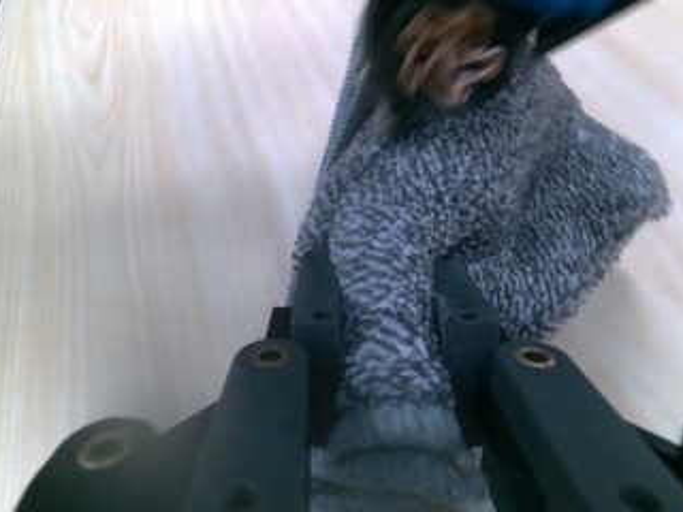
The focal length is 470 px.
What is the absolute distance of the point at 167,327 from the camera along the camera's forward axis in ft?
0.564

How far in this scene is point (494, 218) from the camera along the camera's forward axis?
0.317 feet

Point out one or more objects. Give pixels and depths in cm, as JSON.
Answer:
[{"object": "grey knitted sock", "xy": [483, 214], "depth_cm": 9.5}]

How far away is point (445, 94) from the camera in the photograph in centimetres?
8.2

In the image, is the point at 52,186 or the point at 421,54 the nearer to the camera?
the point at 421,54

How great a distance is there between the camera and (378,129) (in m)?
0.095

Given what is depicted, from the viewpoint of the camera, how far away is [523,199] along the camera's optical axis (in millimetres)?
102

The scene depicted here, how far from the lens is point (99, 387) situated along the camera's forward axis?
0.162 meters

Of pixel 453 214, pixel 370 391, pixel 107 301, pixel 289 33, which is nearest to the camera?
pixel 370 391

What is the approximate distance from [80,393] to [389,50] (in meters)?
0.154

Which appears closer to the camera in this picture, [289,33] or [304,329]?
[304,329]

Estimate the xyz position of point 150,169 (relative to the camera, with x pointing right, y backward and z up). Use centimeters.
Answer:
(-9.1, -22.0, 4.1)

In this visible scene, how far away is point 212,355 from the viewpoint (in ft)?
0.537

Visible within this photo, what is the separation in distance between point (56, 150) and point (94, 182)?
4.0cm

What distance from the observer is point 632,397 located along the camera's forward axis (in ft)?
0.455

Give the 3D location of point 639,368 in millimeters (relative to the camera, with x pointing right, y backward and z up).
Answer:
(92, -143, -35)

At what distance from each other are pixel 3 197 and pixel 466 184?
0.760 feet

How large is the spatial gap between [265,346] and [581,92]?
204 mm
